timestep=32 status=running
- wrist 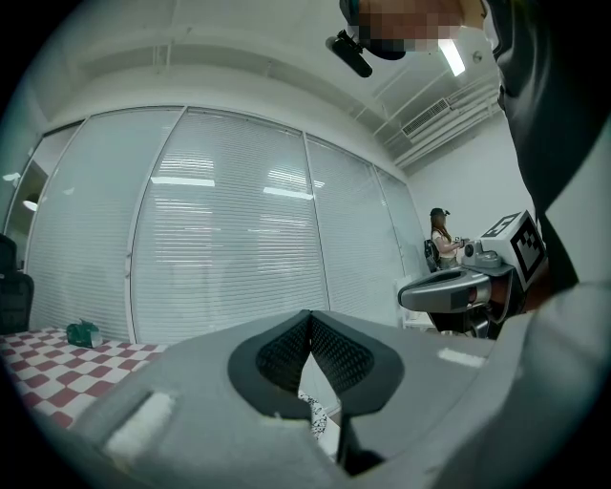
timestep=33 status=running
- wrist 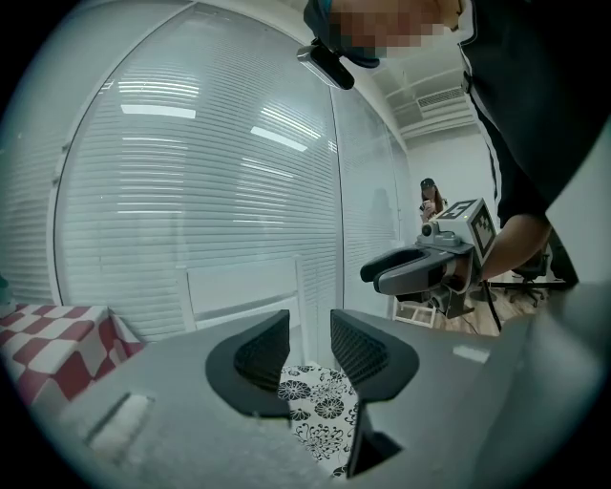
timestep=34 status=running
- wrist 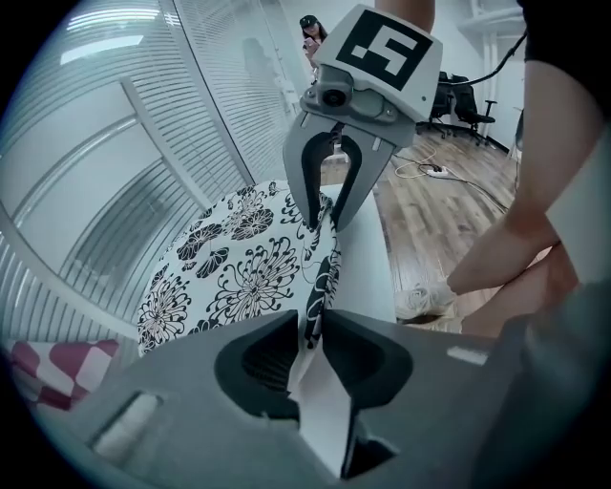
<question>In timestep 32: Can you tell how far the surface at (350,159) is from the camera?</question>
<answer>Looks like 1.55 metres.</answer>
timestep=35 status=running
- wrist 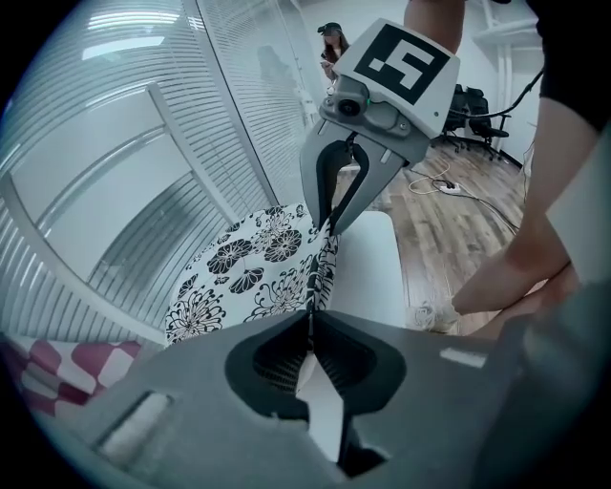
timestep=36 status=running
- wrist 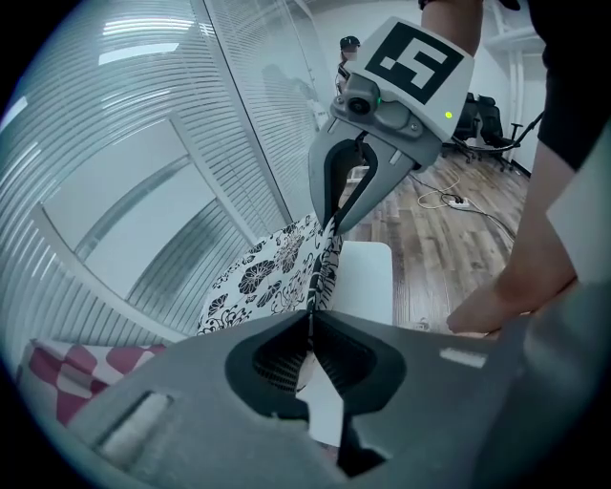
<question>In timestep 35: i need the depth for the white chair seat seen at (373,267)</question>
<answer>That's 0.20 metres.</answer>
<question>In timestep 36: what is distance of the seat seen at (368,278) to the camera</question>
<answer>It's about 0.27 metres away.</answer>
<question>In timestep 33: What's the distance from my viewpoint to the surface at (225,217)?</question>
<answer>Somewhere near 0.39 metres.</answer>
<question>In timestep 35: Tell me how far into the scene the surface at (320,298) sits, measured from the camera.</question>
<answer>Close to 0.12 metres.</answer>
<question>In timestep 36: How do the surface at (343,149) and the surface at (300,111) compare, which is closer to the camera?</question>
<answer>Going with the surface at (343,149).</answer>
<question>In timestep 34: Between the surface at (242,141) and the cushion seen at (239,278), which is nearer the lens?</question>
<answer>The cushion seen at (239,278) is closest.</answer>
